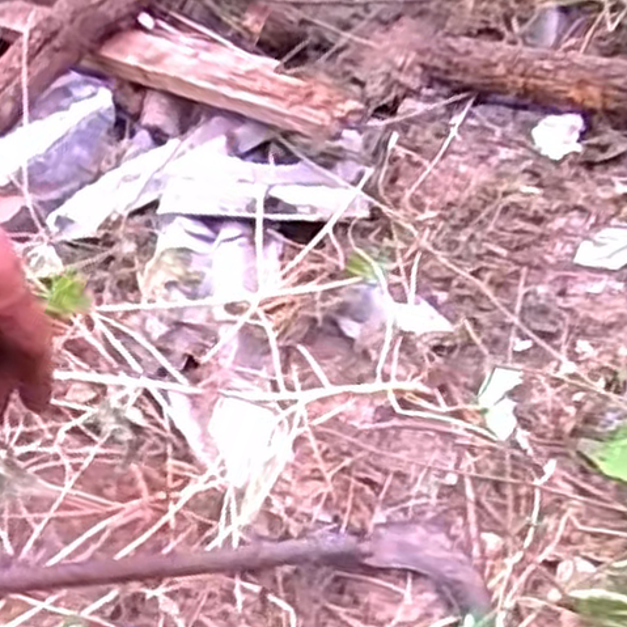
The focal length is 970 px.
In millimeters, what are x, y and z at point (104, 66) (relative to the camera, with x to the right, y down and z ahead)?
(-311, -368, 1460)

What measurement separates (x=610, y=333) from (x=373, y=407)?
0.272 meters

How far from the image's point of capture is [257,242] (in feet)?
3.944

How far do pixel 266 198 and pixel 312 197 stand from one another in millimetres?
57

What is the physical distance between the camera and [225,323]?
3.667 feet

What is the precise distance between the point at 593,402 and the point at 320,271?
0.365 metres

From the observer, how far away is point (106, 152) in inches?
53.57

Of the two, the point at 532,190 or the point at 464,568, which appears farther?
the point at 532,190

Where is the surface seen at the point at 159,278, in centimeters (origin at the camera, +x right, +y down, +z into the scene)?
(-18.3, -4.2, 116.5)

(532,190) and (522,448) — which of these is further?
(532,190)

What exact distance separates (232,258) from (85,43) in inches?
18.43

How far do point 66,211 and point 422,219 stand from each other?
0.448 metres

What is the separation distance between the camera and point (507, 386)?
0.989 m

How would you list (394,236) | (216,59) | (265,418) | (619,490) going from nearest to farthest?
(619,490)
(265,418)
(394,236)
(216,59)

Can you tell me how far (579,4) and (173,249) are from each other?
696 mm

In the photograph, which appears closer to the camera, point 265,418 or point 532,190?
point 265,418

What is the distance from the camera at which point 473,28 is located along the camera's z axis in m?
1.496

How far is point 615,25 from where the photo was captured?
4.426 ft

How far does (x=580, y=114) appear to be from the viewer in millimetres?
1278

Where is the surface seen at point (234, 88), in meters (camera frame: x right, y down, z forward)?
(-0.105, -0.301, 1.305)

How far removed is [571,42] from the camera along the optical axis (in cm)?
139.8

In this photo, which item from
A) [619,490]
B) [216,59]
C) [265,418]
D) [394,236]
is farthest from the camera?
[216,59]

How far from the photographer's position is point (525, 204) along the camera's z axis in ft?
3.957
